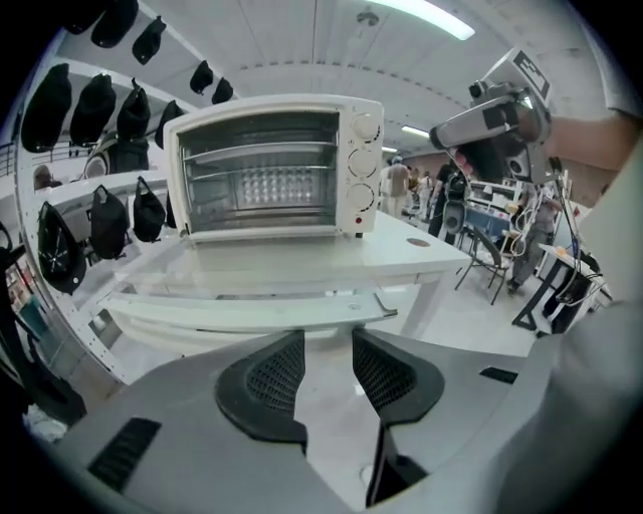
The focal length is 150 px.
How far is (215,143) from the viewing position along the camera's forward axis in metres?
0.231

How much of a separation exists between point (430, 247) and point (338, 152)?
291 millimetres

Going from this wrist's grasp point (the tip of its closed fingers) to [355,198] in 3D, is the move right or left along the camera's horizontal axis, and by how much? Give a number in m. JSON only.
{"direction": "right", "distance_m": 0.048}

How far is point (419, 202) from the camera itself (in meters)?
3.525

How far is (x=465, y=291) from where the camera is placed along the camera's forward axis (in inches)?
56.61

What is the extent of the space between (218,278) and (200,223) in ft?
0.636

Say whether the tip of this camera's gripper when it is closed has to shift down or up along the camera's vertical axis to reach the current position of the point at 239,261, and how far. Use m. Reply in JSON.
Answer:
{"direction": "up", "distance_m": 0.043}

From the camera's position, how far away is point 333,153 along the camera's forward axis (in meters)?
0.263

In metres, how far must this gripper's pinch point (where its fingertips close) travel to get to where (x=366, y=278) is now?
0.148

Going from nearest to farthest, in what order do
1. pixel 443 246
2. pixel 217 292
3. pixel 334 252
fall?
pixel 217 292, pixel 334 252, pixel 443 246

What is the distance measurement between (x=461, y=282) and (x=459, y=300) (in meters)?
0.413

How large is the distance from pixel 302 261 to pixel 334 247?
0.263 feet

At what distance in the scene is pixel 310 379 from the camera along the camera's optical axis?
0.698 m

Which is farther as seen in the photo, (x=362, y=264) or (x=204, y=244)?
(x=204, y=244)

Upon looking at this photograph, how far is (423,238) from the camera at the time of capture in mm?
374

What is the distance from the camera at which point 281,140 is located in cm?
26.2

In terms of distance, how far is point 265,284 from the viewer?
0.710 feet

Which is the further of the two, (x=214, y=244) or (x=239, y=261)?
(x=214, y=244)

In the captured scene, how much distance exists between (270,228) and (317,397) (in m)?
0.859

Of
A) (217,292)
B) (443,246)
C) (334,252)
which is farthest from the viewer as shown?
(443,246)

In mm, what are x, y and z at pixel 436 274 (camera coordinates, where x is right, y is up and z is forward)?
(243, -42, 292)

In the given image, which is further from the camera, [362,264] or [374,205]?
[374,205]

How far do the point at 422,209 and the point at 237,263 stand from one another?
14.755 ft

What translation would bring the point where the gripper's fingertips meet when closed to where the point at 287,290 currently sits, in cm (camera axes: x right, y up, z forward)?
(-6.7, -0.1, 11.7)

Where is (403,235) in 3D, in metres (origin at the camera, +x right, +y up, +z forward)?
(0.211, 0.055, 0.387)

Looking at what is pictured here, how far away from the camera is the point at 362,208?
28.8 cm

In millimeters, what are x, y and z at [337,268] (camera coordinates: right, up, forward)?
(17, -20, 233)
